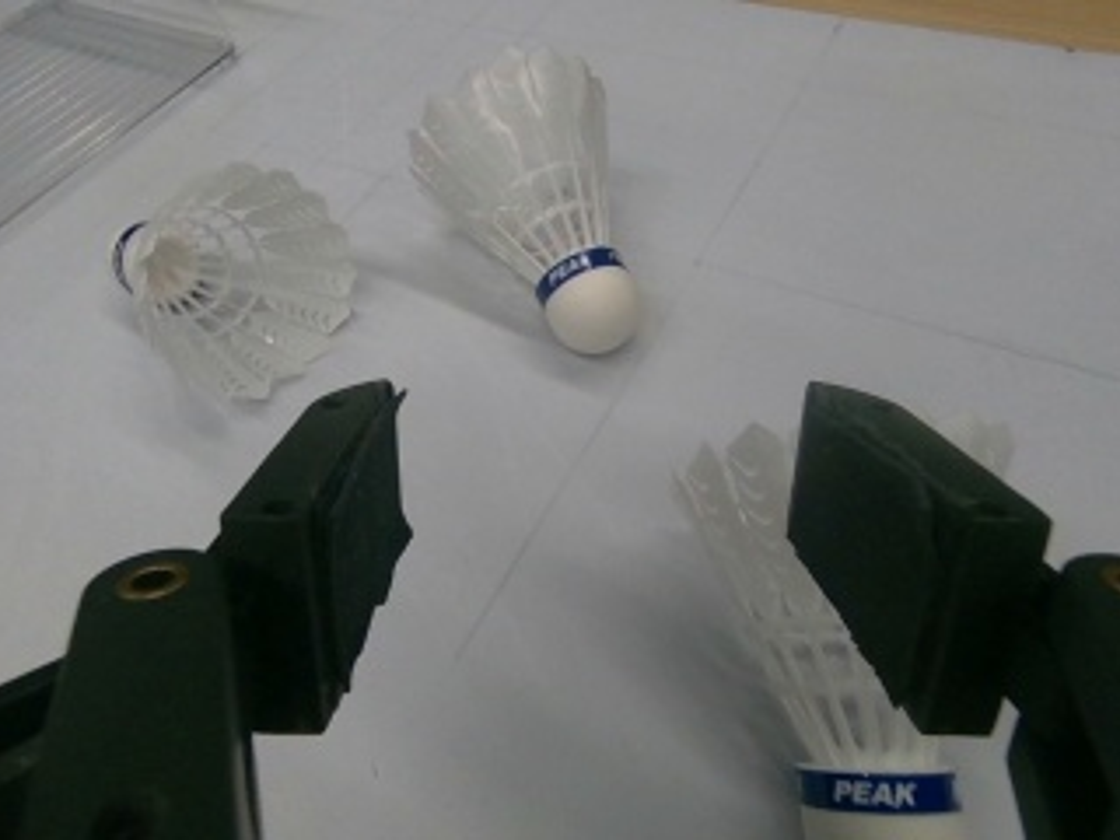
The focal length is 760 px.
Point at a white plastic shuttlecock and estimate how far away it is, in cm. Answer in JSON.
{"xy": [236, 267], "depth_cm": 23.5}
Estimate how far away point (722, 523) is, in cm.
13.6
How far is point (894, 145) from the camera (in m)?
0.253
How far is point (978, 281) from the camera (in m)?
0.214
